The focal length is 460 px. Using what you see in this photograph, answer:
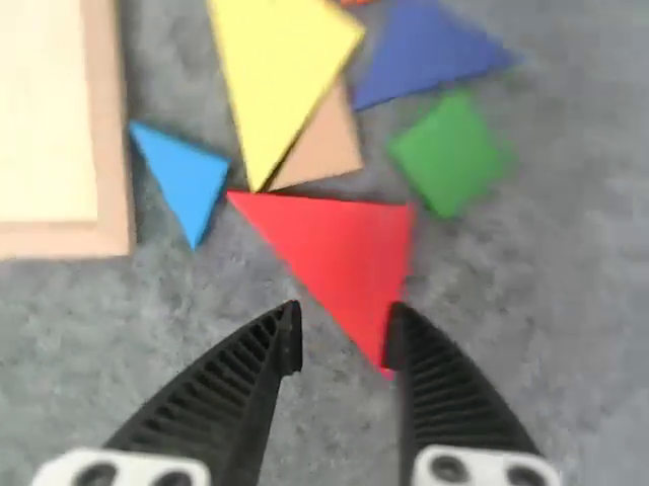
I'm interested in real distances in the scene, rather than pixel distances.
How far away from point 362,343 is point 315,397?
0.031 m

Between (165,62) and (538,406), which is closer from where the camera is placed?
(165,62)

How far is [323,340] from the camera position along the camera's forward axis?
0.632 ft

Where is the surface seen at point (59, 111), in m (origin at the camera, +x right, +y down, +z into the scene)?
(-0.091, -0.044, 0.161)

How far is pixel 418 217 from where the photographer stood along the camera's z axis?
7.45 inches

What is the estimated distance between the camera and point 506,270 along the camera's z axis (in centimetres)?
19.7

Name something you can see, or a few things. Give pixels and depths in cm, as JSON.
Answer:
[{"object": "red triangle", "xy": [339, 249], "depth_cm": 18.4}]

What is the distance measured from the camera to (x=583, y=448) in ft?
0.708

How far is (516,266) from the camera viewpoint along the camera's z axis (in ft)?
0.647

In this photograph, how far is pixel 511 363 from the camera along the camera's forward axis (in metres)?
0.204

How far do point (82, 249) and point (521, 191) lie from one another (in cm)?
17.3

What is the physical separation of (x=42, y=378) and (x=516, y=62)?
8.82 inches

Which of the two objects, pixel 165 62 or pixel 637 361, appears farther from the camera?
pixel 637 361

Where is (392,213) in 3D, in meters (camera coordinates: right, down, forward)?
(0.030, -0.010, 0.184)

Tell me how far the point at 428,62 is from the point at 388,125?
2.7 centimetres

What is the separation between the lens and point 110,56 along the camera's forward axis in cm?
15.7

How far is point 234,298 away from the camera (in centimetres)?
18.6
